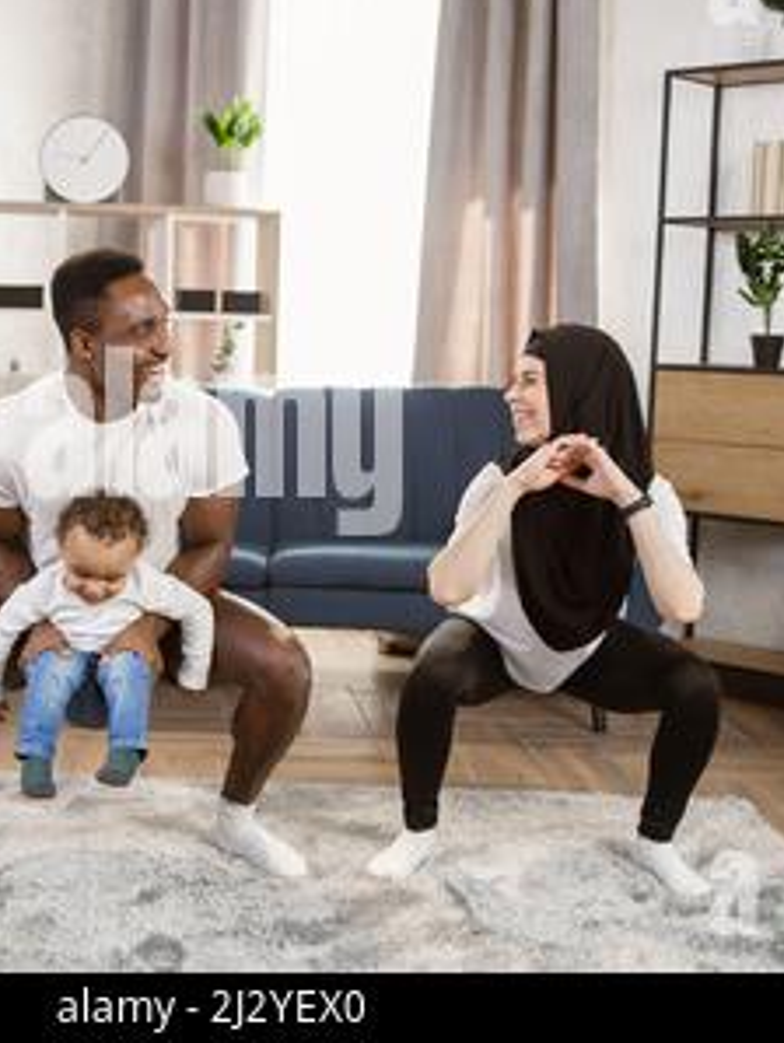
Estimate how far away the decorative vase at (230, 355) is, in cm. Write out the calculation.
Edge pixels: (234, 318), (232, 382)
True size ~ 20.9 cm
Size in the image = sqrt((234 - 232)**2 + (382 - 318)**2) = 64 px
Focal length ~ 1690 px
Depth = focal length * true size / size in the image = 1690 * 20.9 / 64 = 551.9 cm
